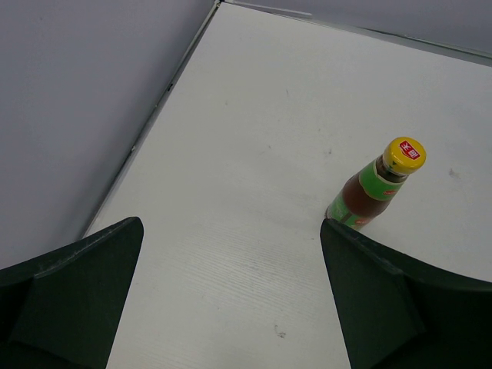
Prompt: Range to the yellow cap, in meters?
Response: About 0.249 metres

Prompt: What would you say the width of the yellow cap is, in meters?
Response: About 0.032 metres

